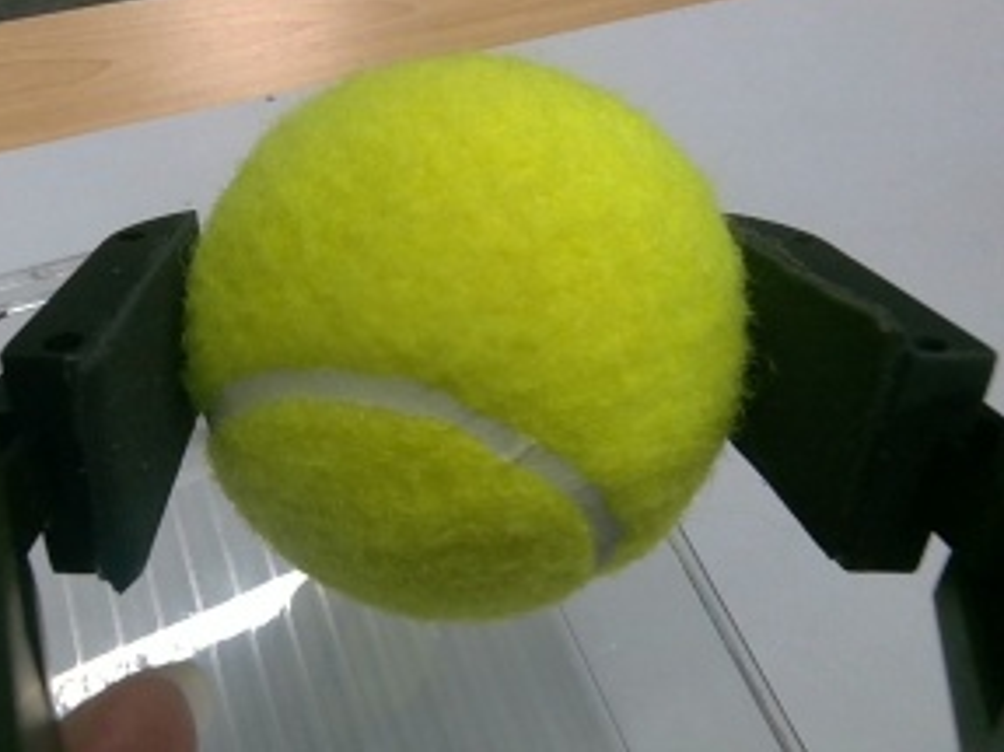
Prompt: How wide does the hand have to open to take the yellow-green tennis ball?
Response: roughly 53 mm

